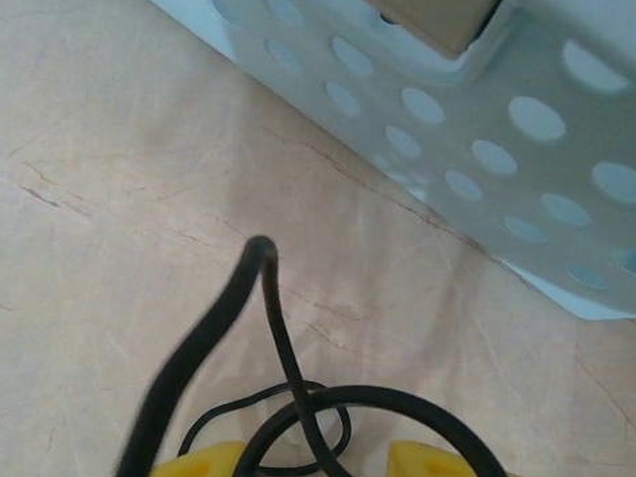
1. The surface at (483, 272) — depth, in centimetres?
~12.4 cm
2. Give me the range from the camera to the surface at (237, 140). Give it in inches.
~5.0 in
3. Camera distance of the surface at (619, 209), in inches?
~2.8 in
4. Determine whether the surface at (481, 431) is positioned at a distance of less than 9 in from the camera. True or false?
True
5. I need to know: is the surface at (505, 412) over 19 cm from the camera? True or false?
False
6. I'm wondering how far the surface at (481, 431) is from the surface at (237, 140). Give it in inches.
~3.4 in
